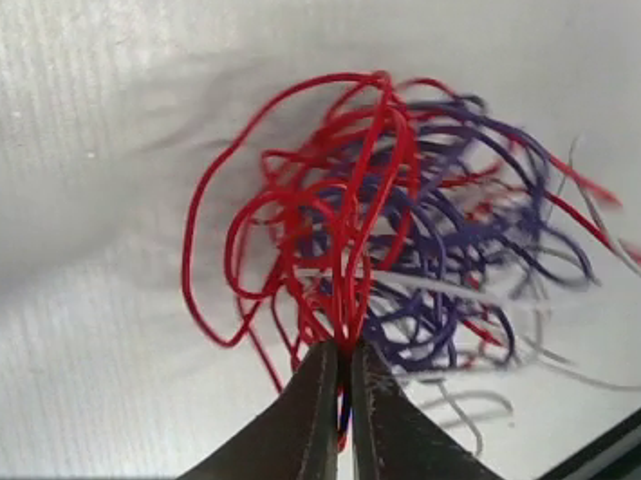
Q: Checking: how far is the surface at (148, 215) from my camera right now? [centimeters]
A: 17.7 centimeters
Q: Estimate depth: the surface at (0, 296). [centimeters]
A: 16.2 centimeters
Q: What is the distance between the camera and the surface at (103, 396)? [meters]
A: 0.183 meters
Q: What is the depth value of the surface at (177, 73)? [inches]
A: 6.8 inches
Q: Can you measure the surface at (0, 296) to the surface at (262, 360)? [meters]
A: 0.076 meters
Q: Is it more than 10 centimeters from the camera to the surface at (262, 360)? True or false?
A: True
